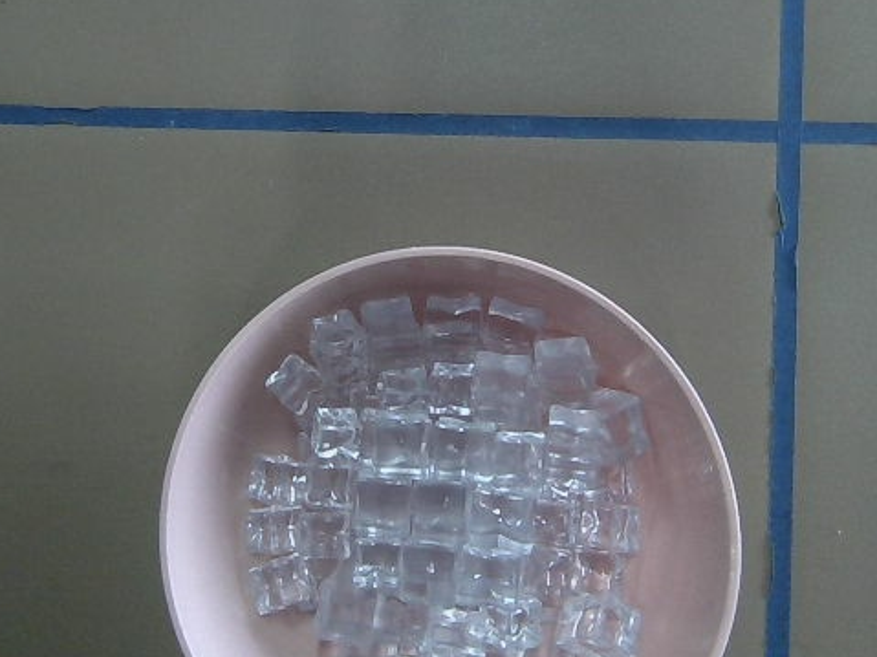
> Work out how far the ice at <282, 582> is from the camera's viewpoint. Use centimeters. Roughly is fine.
35 centimeters
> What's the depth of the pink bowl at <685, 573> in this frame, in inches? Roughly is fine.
13 inches
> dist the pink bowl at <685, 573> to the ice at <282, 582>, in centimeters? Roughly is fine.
16 centimeters
